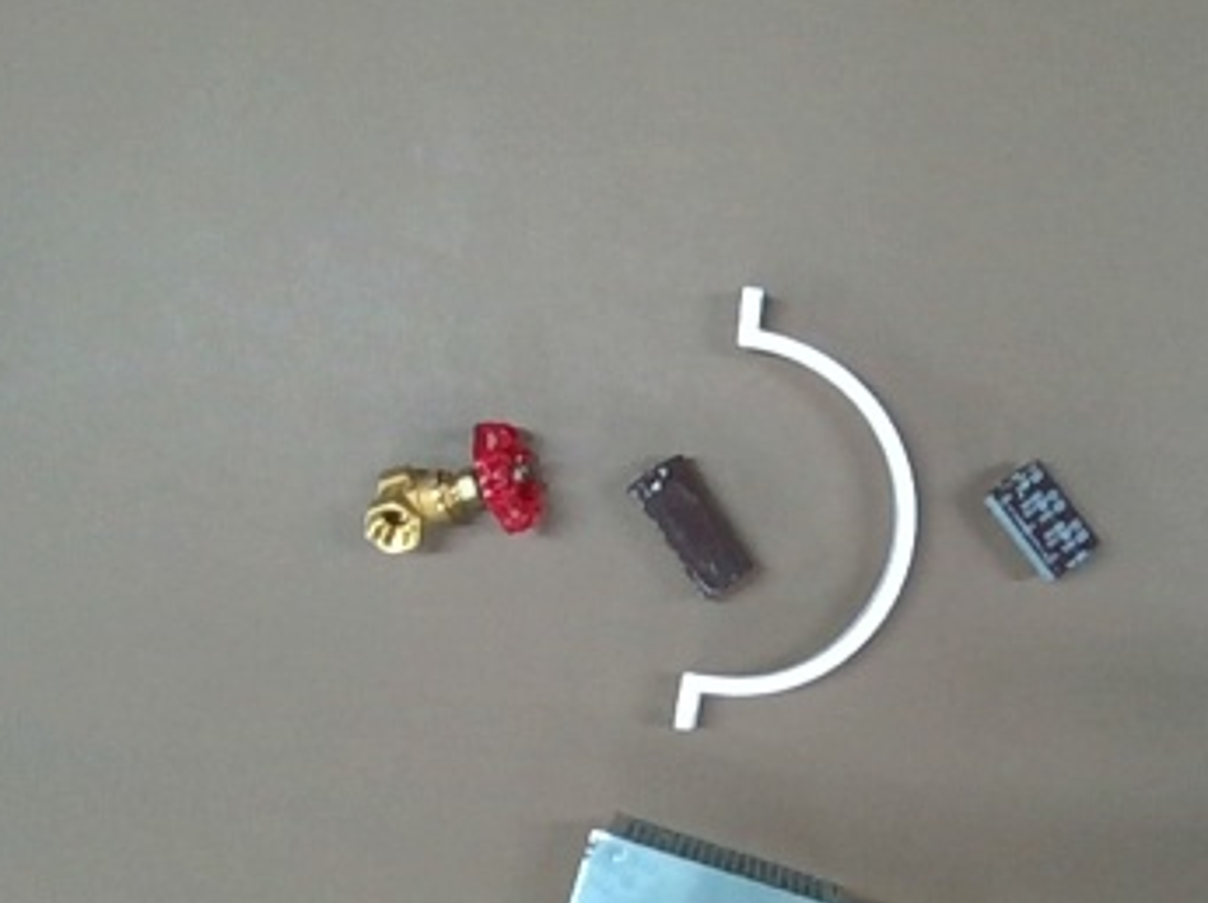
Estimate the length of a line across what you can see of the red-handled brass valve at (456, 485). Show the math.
True size ≈ 7.2 cm
Opposite edges: (377, 498), (536, 473)
Size in the image = √((536 - 377)² + (498 - 473)²) = 161 px
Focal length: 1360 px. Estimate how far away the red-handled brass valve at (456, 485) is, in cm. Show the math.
Distance = focal length · true size / size in the image = 1360 · 7.2 / 161 = 60.8 cm
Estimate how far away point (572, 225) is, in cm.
61.4
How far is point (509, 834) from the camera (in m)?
0.65
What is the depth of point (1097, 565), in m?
0.62
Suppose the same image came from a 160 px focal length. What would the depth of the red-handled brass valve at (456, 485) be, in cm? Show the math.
Distance = focal length · true size / size in the image = 160 · 7.2 / 161 = 7.2 cm
